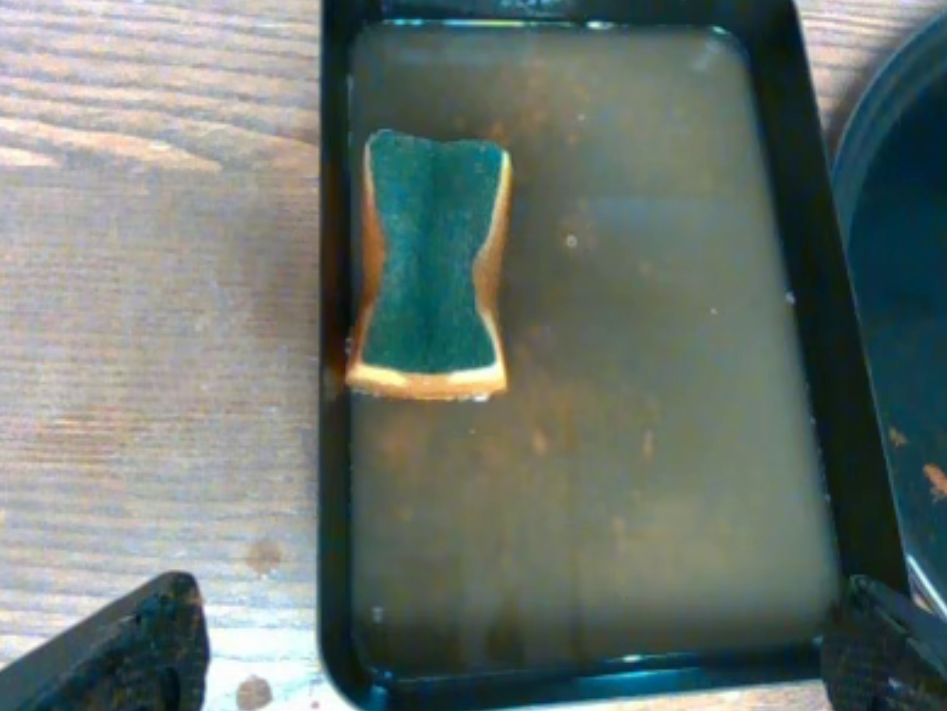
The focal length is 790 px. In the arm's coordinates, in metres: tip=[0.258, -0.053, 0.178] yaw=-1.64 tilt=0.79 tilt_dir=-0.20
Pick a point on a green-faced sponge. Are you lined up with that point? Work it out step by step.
Green-faced sponge: pixel (427, 356)
Going straight down, the gripper lands at: (441, 607)
Gap right in the picture ≈ -0.009 m
Gap up in the picture ≈ 0.079 m
Picture right, in the arm's axes = (cos(yaw), sin(yaw)) = (cos(-1.64), sin(-1.64)) = (-0.069, -0.998)
Picture up, in the arm's axes = (-sin(yaw), cos(yaw)) = (0.998, -0.069)
Move = gap right × picture right + gap up × picture up = -0.009 × (-0.069, -0.998) + 0.079 × (0.998, -0.069) = (0.079, 0.004) m
Goal = tip + move = (0.258, -0.053) + (0.079, 0.004) = (0.337, -0.049) m
Distance to move = √(0.079² + 0.004²) = 0.079 m
Lined up (within 0.02 m)? 0.079 ≥ 0.02, so no
